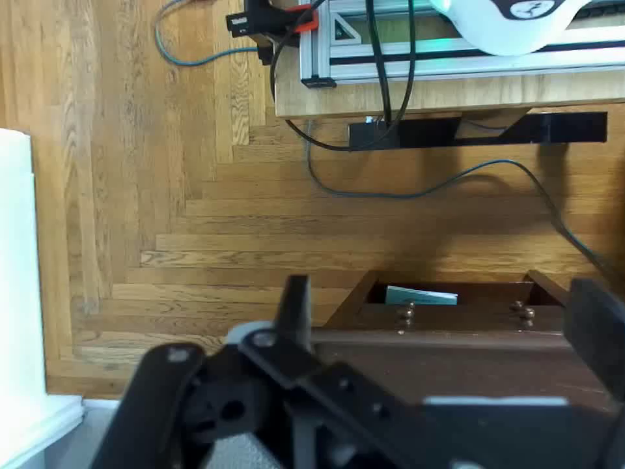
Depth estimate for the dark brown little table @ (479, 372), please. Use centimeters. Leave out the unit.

65.9

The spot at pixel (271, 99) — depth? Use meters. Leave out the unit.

1.382

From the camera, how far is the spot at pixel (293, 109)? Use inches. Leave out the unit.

23.6

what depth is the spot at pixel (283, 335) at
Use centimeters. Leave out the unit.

11.9

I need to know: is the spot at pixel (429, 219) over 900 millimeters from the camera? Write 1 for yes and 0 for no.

1

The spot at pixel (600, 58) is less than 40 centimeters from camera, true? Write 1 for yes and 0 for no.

0

